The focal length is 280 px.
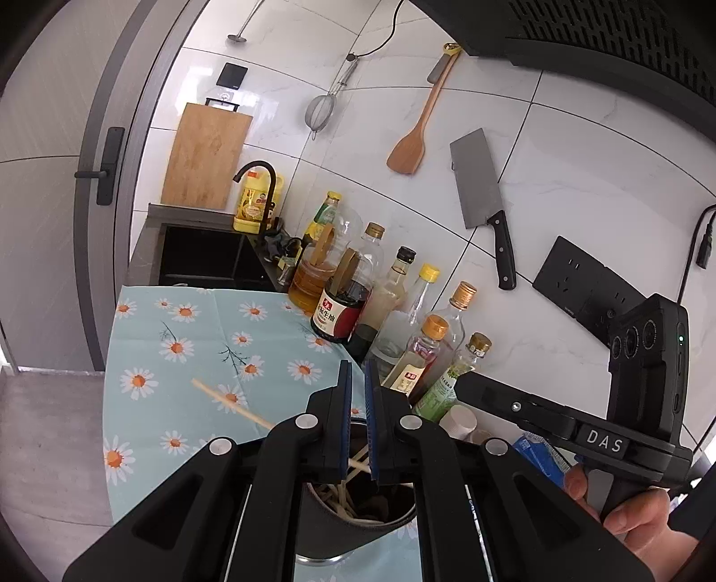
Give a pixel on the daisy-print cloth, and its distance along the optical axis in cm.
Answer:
[188,323], 44.5 cm

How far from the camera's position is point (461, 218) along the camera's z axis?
1.499 ft

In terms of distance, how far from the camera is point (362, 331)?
0.55 m

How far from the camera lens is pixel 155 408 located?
0.907 ft

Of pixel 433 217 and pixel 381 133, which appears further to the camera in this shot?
pixel 381 133

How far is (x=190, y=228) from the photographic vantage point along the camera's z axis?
0.79m

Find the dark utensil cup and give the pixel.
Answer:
(358, 506)

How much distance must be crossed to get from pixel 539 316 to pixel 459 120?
40.2cm

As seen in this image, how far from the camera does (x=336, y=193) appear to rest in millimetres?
680

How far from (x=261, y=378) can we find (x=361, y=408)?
0.18 m

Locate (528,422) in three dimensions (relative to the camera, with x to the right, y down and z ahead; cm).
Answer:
(8.8, 6.4, 11.4)

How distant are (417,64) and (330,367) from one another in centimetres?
77.4

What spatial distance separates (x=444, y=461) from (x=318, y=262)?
1.890 feet

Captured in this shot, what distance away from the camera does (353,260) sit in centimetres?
52.5

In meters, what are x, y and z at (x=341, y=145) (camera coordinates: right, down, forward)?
(-0.055, -0.469, 0.748)

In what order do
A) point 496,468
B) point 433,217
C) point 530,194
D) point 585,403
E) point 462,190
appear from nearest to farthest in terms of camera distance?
point 496,468, point 585,403, point 530,194, point 462,190, point 433,217

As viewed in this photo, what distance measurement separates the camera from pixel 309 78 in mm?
763

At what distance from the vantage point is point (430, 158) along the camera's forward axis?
0.51 m

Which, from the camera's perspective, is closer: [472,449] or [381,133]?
[472,449]
